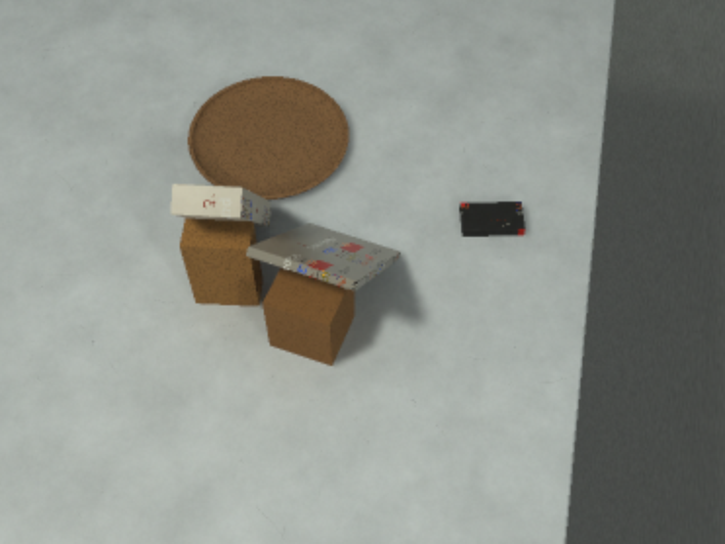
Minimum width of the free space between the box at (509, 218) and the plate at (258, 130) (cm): 14
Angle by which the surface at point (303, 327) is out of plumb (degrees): 1
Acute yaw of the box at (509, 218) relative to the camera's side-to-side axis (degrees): 1
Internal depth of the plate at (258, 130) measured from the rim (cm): 1
